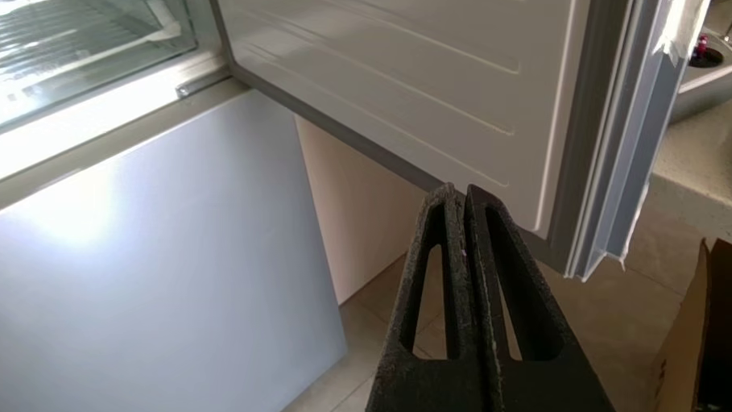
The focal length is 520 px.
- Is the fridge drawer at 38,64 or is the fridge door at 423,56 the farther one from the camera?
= fridge drawer
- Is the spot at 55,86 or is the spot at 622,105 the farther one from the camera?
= spot at 55,86
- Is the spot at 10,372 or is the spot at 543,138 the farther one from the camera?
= spot at 10,372
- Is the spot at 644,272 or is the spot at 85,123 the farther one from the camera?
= spot at 644,272
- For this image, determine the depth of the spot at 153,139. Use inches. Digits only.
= 29
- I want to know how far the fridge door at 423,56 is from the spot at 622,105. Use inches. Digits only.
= 7
